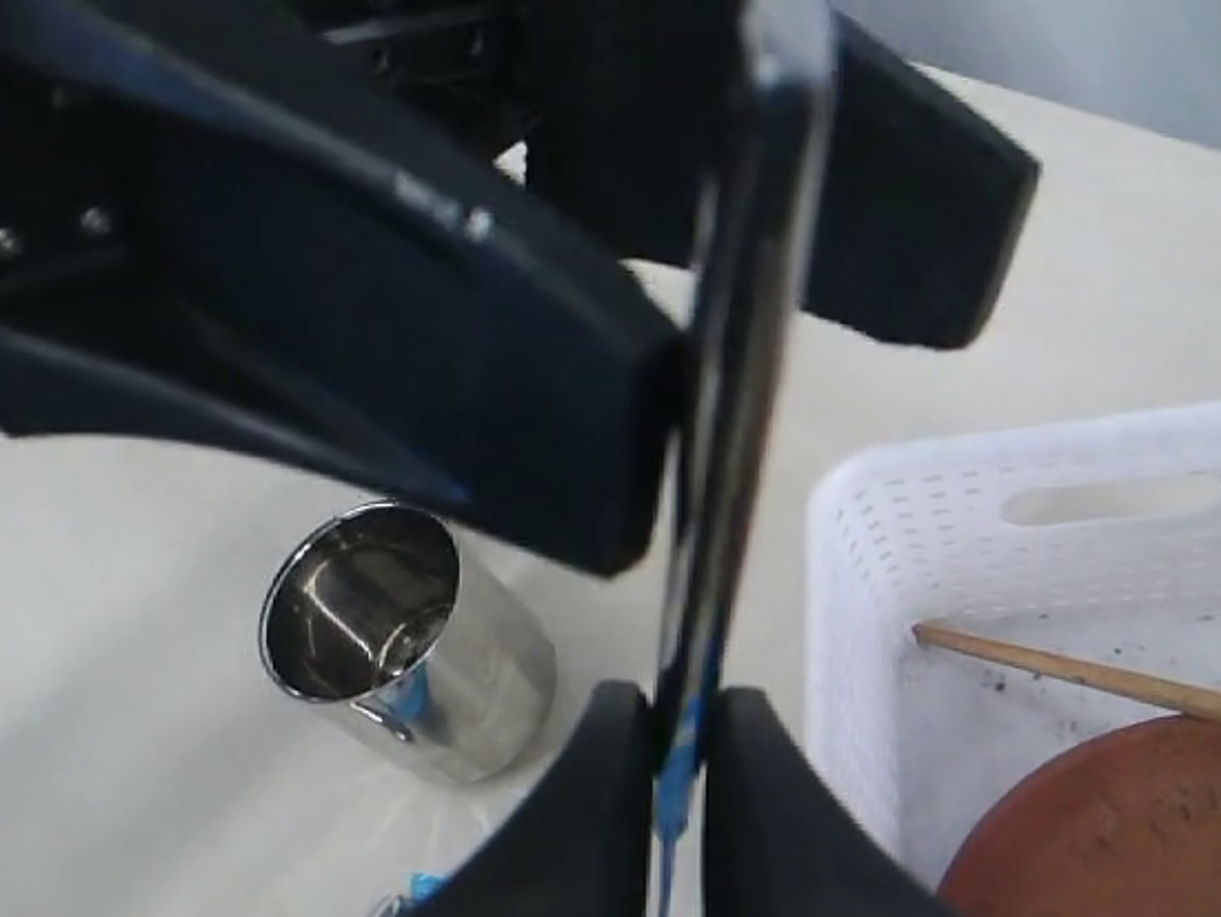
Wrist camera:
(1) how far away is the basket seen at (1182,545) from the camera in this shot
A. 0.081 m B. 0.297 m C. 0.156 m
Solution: B
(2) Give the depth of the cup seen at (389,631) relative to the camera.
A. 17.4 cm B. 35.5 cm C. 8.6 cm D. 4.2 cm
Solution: B
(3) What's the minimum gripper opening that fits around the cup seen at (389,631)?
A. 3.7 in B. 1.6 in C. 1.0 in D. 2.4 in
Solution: D
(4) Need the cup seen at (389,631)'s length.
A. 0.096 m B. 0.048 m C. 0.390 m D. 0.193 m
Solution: A
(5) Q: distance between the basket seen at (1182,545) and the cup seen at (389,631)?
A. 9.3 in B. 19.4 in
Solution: A
